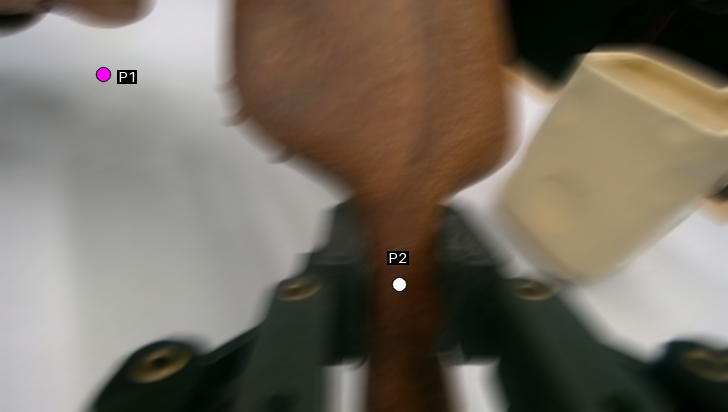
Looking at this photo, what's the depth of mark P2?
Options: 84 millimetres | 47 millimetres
84 millimetres

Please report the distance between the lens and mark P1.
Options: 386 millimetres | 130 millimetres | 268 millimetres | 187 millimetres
268 millimetres

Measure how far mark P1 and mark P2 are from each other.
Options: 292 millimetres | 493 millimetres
292 millimetres

